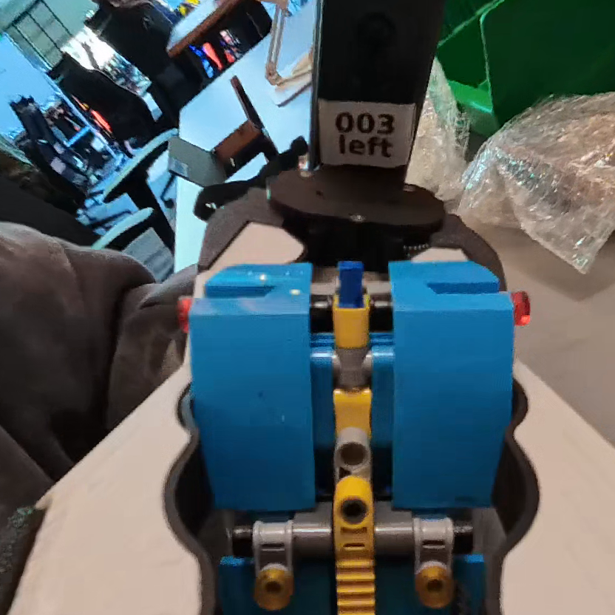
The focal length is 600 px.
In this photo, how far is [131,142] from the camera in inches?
163.75

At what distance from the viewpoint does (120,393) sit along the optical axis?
39.3cm

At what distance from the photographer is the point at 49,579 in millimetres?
75

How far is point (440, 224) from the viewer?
0.242 meters

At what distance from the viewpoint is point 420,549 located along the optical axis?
0.368 feet
